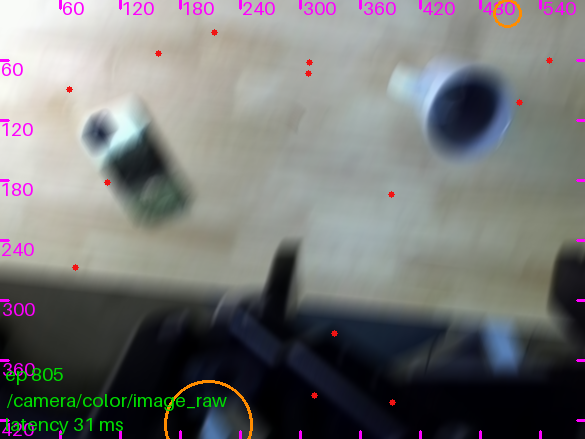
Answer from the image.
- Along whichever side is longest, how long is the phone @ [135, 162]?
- 0.153 m
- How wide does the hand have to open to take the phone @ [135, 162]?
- 0.077 m
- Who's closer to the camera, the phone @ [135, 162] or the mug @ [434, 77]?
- the mug
